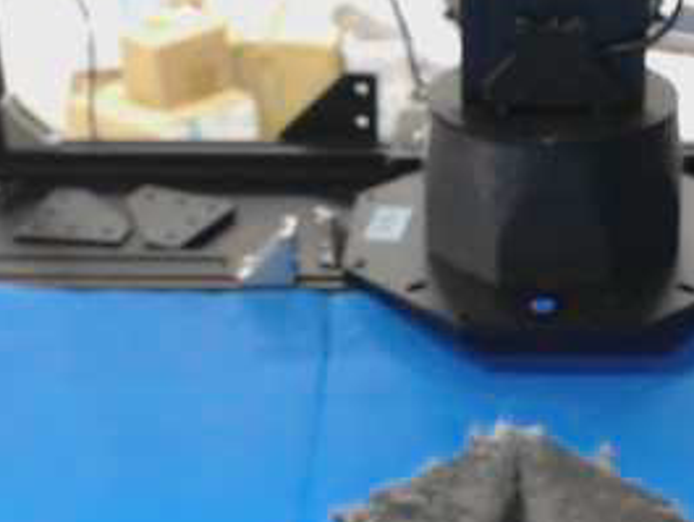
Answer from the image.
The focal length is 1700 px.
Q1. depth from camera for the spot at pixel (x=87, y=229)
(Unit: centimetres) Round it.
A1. 90 centimetres.

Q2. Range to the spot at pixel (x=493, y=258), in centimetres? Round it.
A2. 76 centimetres.

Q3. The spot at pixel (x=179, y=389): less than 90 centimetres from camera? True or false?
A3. True.

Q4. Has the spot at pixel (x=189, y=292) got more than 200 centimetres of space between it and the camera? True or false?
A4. False.

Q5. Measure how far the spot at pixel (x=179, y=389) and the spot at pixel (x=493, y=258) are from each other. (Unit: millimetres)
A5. 151 millimetres.

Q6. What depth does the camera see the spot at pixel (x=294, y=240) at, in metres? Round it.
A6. 0.83 metres.

